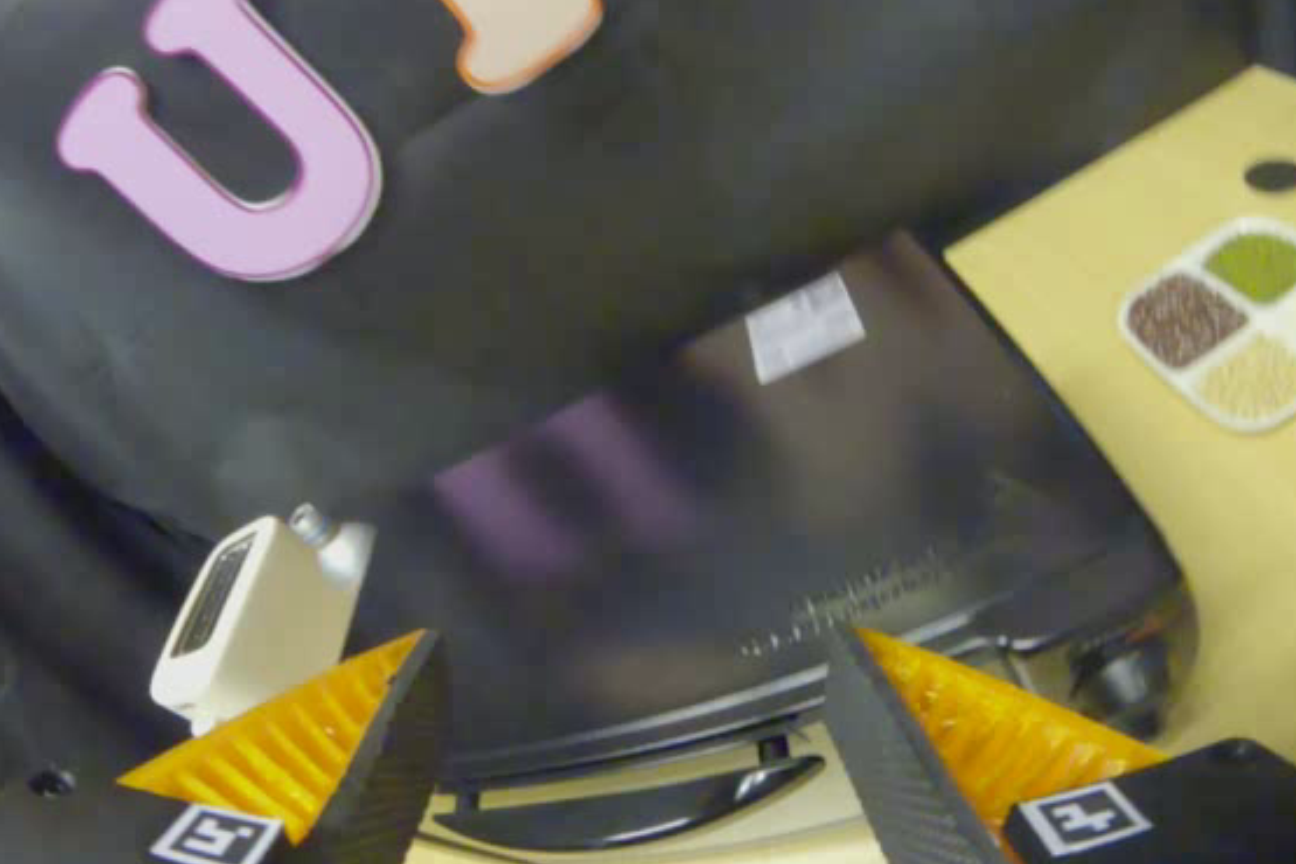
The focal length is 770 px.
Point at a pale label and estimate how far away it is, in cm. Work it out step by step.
Pixel: (806, 325)
Opposite edges: (749, 355), (854, 303)
Size in pixels = sqrt((854 - 749)^2 + (355 - 303)^2) = 117 px
Real size: about 5.2 cm
Depth = focal length * real size / size in pixels = 770 * 5.2 / 117 = 34.2 cm
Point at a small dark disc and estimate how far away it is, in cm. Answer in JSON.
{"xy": [1273, 173], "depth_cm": 44.9}
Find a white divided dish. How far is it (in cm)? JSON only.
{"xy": [1257, 323], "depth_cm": 36.5}
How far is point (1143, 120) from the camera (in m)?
0.56
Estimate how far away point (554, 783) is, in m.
0.21
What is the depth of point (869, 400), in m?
0.26
